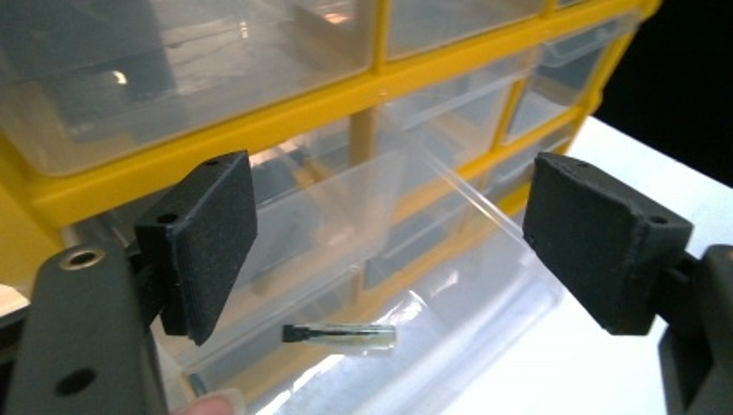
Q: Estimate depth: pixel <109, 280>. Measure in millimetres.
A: 61 mm
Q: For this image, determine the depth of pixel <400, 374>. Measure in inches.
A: 11.1 in
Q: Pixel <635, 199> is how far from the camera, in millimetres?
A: 77 mm
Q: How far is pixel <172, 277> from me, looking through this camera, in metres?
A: 0.074 m
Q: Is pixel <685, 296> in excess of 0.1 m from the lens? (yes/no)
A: No
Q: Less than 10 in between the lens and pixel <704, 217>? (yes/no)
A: No
